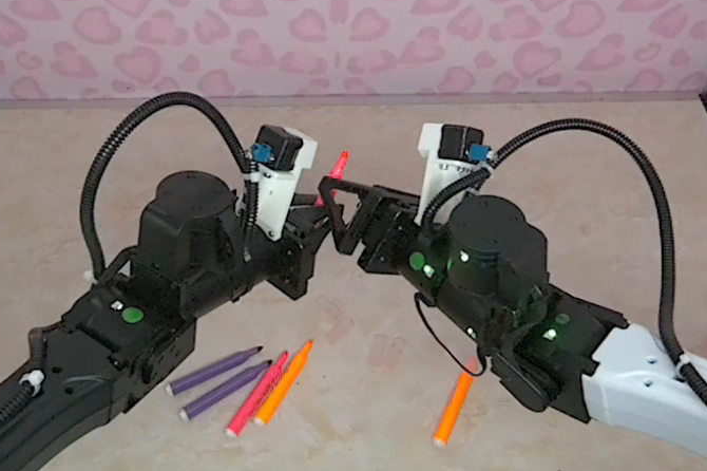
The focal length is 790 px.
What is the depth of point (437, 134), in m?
0.684
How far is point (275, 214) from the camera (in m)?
0.673
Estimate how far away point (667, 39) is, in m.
1.188
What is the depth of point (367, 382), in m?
0.937
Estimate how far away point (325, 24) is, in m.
1.162
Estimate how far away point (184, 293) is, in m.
0.591
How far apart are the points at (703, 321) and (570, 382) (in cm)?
53.1
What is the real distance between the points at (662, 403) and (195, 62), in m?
0.857
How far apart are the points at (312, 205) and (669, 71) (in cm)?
77.5
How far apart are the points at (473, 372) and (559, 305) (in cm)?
10.0
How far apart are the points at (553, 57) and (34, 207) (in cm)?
80.5
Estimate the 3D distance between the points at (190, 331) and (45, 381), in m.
0.117
